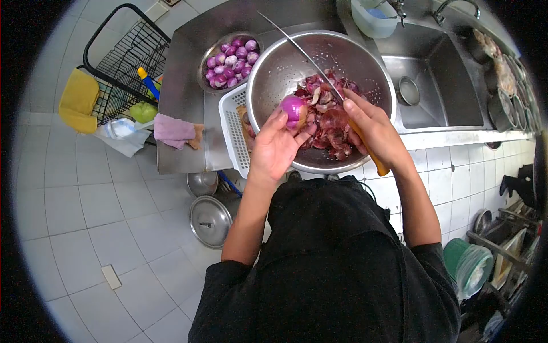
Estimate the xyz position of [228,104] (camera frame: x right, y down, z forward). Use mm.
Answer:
(-172, -240, 548)

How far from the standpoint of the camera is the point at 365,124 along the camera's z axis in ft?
0.703

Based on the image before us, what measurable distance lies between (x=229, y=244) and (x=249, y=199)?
0.395 ft

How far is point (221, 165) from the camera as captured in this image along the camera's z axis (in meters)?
0.661

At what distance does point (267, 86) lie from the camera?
390 mm

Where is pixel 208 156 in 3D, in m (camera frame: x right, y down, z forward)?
(-0.292, -0.076, 0.676)

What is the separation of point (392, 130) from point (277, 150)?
0.200m

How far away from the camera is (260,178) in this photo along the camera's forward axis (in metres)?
0.303

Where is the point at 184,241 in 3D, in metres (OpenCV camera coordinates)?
(-0.647, 0.460, 1.008)

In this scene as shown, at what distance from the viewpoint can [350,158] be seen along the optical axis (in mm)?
375

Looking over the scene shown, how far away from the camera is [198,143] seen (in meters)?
0.617

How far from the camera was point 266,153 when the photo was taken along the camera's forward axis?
0.288 meters

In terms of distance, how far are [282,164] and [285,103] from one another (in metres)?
0.106

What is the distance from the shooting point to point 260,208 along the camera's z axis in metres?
0.325

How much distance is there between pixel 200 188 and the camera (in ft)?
4.342
